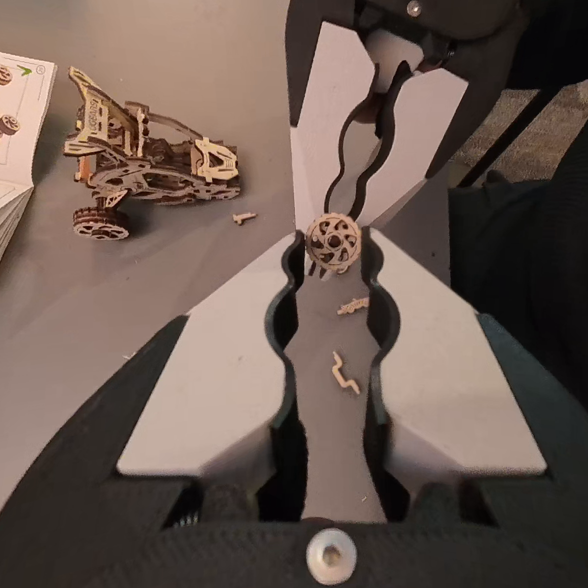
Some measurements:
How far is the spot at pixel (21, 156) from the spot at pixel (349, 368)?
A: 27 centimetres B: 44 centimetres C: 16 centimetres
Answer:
A: 27 centimetres
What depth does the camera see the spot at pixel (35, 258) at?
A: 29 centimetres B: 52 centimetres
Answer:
A: 29 centimetres
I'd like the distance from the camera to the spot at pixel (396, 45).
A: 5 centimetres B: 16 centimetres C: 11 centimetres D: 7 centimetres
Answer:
B: 16 centimetres
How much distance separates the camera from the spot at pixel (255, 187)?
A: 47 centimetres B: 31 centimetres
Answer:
B: 31 centimetres
